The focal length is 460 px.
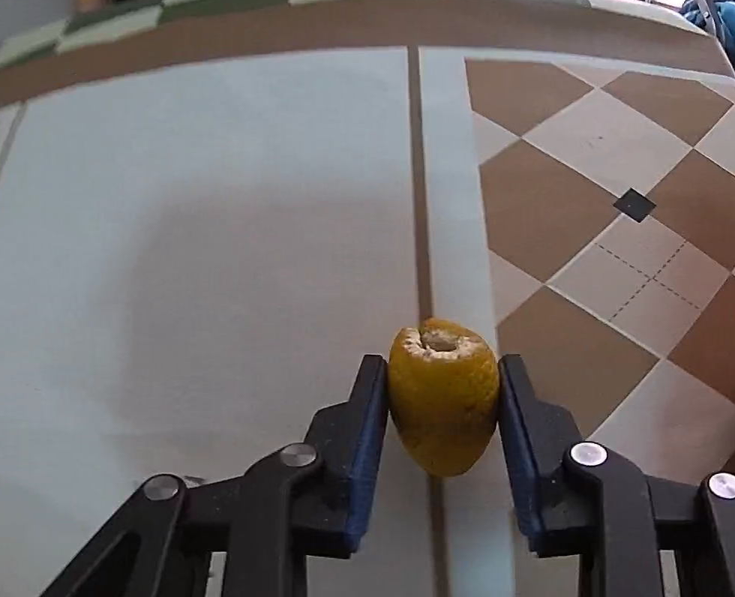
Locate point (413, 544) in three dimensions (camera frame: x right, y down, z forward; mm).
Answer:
(11, 77, 128)

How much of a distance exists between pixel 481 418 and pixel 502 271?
0.06m

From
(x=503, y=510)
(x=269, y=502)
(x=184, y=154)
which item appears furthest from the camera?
(x=184, y=154)

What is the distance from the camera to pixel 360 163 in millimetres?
166

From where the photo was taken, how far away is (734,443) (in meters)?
0.12

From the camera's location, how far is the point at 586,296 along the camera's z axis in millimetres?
145

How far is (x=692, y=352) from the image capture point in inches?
5.30

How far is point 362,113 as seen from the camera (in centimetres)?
17.2

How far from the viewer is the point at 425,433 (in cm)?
10.6

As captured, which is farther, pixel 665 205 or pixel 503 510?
pixel 665 205

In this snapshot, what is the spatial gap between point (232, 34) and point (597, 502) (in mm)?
233

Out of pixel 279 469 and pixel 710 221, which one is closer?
pixel 279 469

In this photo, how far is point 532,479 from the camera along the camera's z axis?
0.07m

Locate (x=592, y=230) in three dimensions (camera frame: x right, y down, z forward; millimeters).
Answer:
(81, -24, 151)

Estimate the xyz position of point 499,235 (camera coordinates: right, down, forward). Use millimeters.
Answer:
(46, -22, 153)

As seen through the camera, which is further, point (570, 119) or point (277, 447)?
point (570, 119)

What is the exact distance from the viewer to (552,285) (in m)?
0.15

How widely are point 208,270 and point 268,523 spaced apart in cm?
11.0

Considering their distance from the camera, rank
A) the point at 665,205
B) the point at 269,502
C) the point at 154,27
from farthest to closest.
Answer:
the point at 154,27, the point at 665,205, the point at 269,502

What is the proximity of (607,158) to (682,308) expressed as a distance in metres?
0.07

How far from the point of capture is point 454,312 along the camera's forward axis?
0.15 meters

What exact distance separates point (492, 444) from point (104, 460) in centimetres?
13.6
